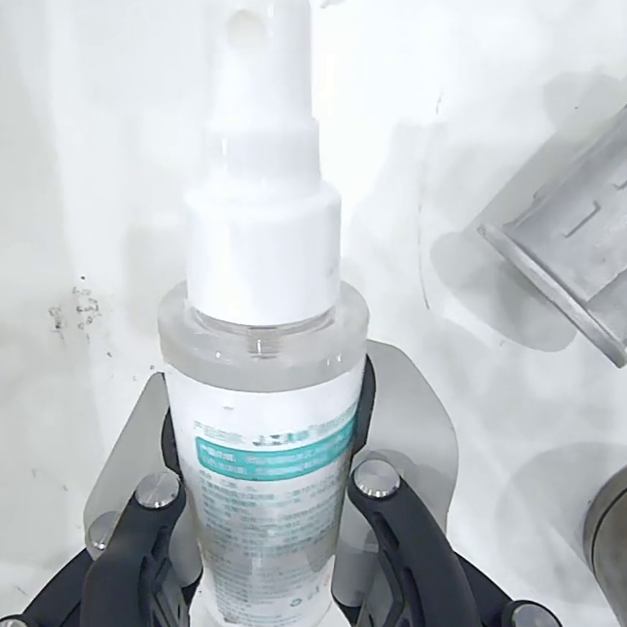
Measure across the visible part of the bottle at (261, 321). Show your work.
Physical span ~ 3.6 cm
Edges: (160, 338), (365, 305)
Apparent span = sqrt((365 - 160)**2 + (338 - 305)**2) = 208 px
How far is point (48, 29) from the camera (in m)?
0.161
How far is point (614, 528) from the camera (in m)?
0.116
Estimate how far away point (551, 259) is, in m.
0.092
